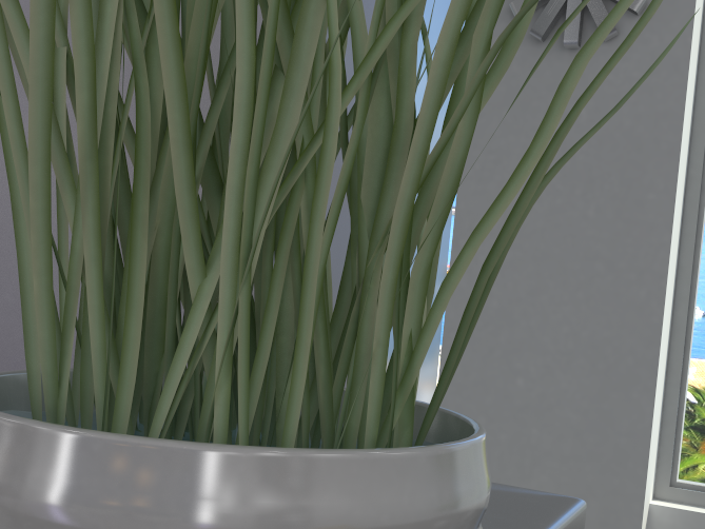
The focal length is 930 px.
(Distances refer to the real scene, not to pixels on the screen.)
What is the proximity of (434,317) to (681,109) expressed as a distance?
3075 mm

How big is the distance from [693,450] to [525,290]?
2.68 ft

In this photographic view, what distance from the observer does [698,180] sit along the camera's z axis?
10.7 feet

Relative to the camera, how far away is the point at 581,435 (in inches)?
123

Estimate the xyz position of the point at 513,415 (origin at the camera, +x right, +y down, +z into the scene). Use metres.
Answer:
(0.56, 0.53, 3.23)

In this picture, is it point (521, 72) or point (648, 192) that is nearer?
point (648, 192)

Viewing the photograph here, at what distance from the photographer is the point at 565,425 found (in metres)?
3.15

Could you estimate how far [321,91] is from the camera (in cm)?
24

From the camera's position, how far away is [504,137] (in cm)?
331

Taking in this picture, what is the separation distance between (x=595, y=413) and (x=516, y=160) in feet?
2.99

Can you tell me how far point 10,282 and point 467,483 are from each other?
0.28 metres

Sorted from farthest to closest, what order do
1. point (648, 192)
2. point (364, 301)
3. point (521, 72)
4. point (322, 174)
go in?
point (521, 72), point (648, 192), point (364, 301), point (322, 174)

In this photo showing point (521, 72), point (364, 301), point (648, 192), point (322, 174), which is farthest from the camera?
point (521, 72)

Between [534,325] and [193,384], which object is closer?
[193,384]

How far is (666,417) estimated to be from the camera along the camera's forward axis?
325cm

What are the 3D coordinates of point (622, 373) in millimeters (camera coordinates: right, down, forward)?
(896, 362, 3084)

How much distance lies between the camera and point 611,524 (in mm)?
3063

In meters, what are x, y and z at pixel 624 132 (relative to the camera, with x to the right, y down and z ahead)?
(0.91, -0.44, 3.14)

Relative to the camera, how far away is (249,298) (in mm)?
201

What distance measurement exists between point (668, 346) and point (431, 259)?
323 cm

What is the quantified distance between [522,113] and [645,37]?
18.4 inches

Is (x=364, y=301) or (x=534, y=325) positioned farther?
(x=534, y=325)

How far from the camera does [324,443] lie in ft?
0.72
